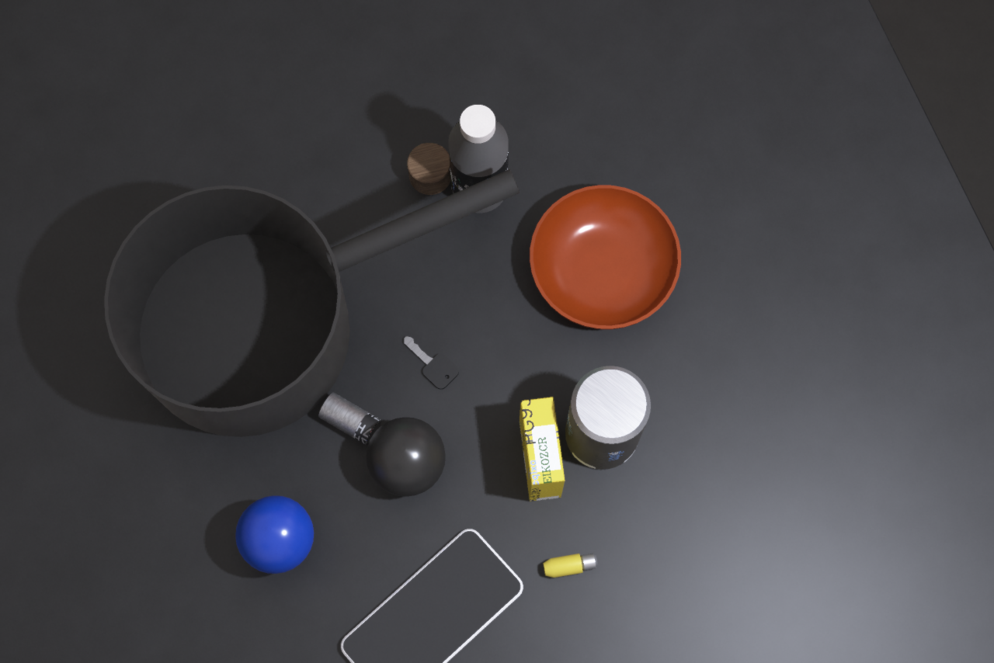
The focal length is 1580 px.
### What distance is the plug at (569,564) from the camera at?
1.37 metres

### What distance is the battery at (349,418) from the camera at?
1.40 metres

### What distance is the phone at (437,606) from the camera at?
1.37 metres

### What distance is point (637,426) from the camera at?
1.30 metres

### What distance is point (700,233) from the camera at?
1.47 metres

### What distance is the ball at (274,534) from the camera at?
1.33 metres

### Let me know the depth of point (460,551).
1.39 metres

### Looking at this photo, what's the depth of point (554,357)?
1.44 metres

